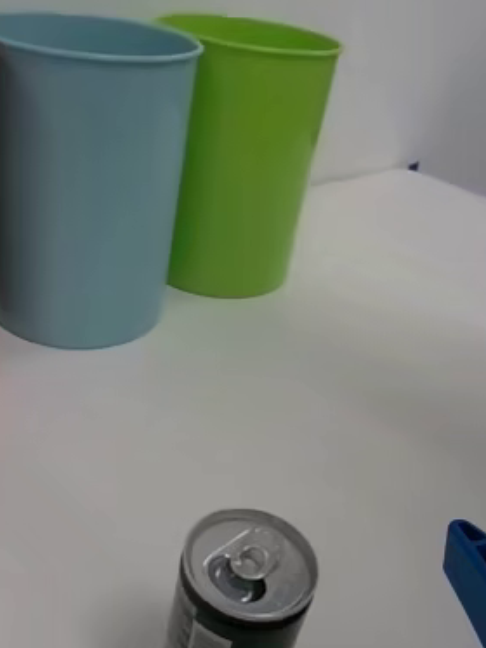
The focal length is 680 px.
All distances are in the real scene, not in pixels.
Distance of point (273, 33) relative to point (183, 591)?
That's roughly 56.1 cm.

Can you tell how far point (183, 591) is from the camera?
Depth: 25.4 cm.

Estimate depth: point (325, 565).
About 39.0 cm from the camera.

What's the range from the camera to point (290, 433)?
It's roughly 48.7 cm from the lens.

What's the z-distance of point (217, 386) from the camera?
It's roughly 52.5 cm from the lens.

Which one is more in the foreground, point (271, 509) or point (273, 33)?
Point (271, 509), I think.

